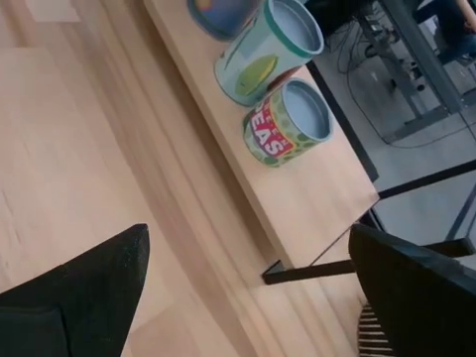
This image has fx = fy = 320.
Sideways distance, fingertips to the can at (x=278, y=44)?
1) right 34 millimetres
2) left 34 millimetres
1)
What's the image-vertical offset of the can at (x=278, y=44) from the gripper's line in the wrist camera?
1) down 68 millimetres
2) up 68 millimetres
2)
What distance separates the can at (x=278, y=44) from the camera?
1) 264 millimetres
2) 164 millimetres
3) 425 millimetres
1)
